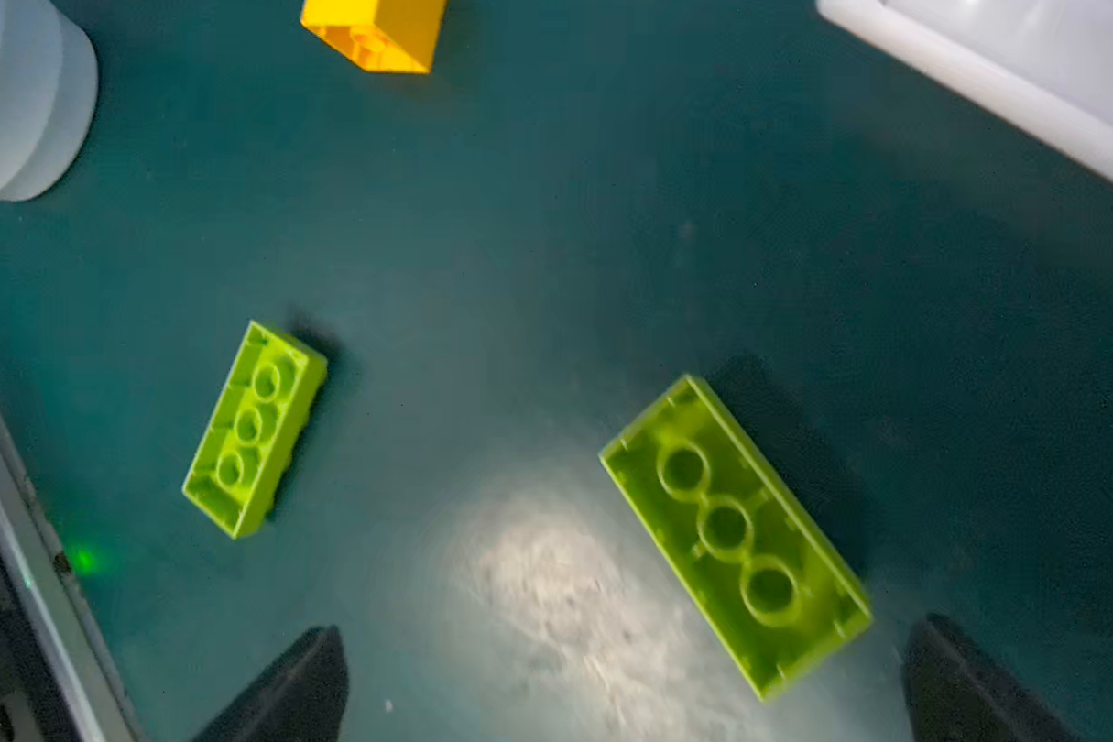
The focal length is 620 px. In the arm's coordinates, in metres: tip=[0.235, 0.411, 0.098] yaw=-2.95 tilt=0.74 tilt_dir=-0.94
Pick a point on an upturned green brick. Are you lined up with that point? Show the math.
Upturned green brick: at (736, 539)
Where the gripper would land if lowered vertically: (682, 574)
Offset right in the picture ≈ 0.014 m
Offset up in the picture ≈ 0.008 m
Picture right, in the arm's axes = (cos(yaw), sin(yaw)) = (cos(-2.95), sin(-2.95)) = (-0.982, -0.190)
Picture up, in the arm's axes = (-sin(yaw), cos(yaw)) = (0.190, -0.982)
Move = offset right × picture right + offset up × picture up = 0.014 × (-0.982, -0.190) + 0.008 × (0.190, -0.982) = (-0.012, -0.011) m
Goal = tip + move = (0.235, 0.411) + (-0.012, -0.011) = (0.223, 0.400) m
Length of the move = √((-0.012)² + (-0.011)²) = 0.016 m
Lined up (within 0.02 m)? 0.016 < 0.02, so yes
